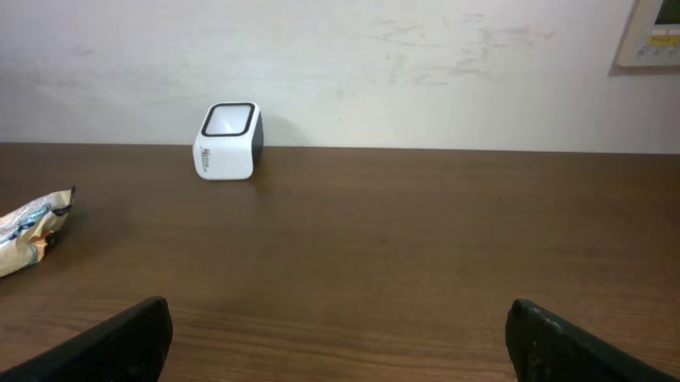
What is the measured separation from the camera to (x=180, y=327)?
297 millimetres

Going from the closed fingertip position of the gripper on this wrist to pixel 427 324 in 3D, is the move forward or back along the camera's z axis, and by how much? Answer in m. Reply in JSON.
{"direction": "forward", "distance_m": 0.197}

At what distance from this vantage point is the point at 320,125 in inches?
24.48

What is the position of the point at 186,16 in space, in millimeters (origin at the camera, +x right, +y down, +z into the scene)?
(-246, -284, 560)

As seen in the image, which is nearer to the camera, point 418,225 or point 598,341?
point 598,341

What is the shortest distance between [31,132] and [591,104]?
3.440ft

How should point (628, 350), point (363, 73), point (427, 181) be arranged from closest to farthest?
point (628, 350) < point (427, 181) < point (363, 73)

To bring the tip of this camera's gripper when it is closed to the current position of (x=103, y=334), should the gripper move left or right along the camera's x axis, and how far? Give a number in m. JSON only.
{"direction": "left", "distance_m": 0.047}

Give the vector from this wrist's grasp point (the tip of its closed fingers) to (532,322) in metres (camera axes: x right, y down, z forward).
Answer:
(0.048, -0.003, -0.012)

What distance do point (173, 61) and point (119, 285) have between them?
1.363 feet

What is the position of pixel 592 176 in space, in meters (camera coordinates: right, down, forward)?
(0.380, -0.019, 0.508)

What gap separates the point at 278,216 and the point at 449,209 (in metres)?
0.219

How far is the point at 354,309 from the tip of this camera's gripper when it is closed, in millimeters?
226

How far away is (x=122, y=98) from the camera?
64.4 centimetres

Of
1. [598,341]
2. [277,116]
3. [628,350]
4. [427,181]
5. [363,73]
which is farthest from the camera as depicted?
[277,116]

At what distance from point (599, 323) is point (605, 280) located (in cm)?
6.1

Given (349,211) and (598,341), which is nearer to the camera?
(598,341)

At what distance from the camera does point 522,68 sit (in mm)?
533

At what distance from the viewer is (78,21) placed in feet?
1.924

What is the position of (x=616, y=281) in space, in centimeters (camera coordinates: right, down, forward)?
(26.8, 8.8, 32.6)

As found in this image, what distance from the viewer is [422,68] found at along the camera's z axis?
0.552m

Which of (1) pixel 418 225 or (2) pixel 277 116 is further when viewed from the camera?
(2) pixel 277 116

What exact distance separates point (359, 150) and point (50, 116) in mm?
619

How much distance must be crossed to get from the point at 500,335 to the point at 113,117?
73.5 centimetres

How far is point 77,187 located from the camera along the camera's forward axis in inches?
20.96

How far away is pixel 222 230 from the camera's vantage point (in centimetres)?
41.9

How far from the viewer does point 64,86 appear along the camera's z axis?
647 millimetres
